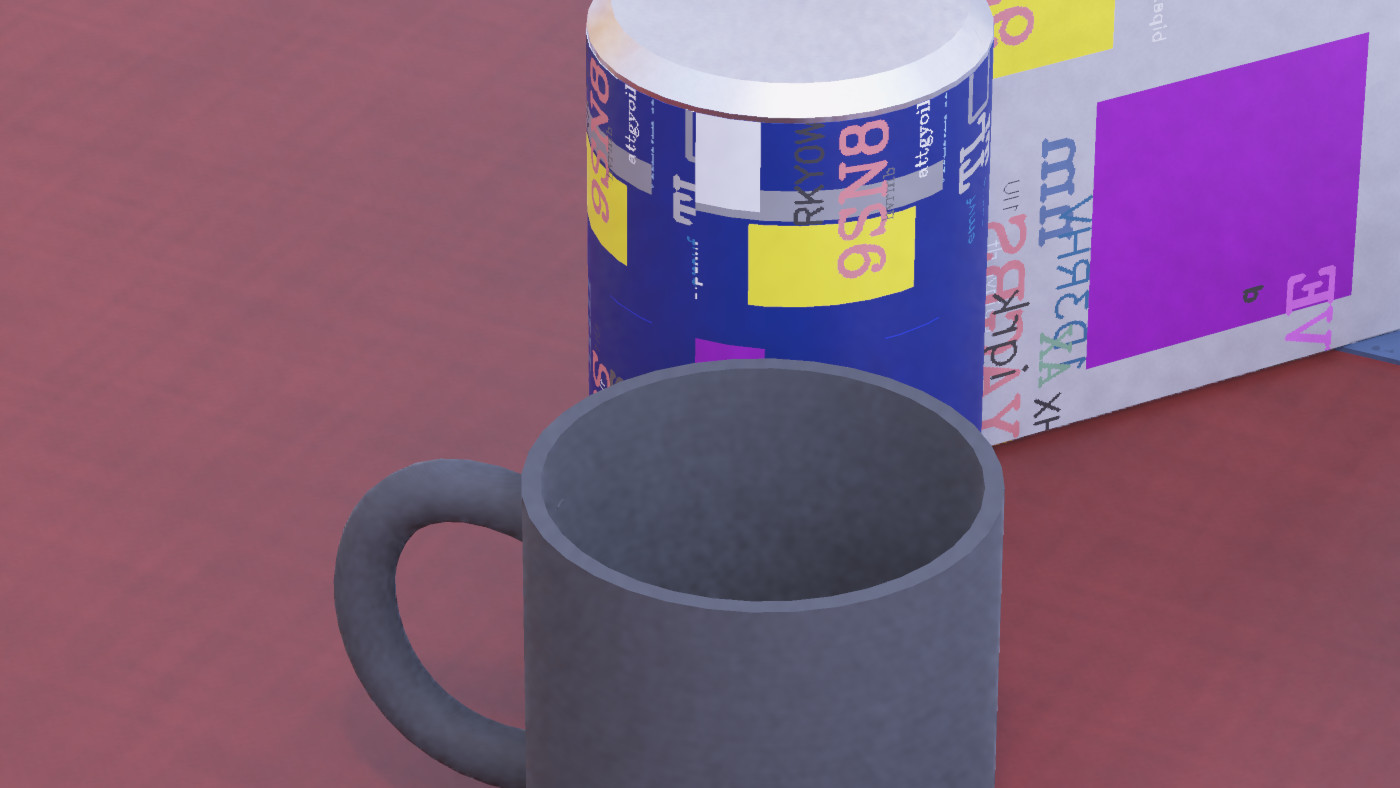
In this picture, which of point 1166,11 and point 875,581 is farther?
point 1166,11

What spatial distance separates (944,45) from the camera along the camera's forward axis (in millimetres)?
936

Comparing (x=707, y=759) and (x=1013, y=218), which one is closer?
(x=707, y=759)

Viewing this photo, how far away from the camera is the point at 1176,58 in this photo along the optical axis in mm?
1041

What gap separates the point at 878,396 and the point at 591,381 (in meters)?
0.073

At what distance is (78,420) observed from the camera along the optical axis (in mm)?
1072

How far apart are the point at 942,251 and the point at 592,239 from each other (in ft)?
0.193

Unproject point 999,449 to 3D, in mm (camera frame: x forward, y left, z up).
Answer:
(1064, -54, -10)

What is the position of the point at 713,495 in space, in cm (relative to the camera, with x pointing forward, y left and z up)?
(93.7, -0.2, -1.6)

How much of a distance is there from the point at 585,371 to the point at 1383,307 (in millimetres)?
149

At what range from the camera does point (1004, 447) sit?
1065 millimetres

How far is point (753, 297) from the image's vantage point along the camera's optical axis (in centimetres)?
94.0

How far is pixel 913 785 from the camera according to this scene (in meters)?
0.891

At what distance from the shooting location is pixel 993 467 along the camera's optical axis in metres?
0.901

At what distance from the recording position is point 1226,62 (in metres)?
1.047

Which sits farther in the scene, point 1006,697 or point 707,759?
point 1006,697

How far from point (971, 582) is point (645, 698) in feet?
0.171
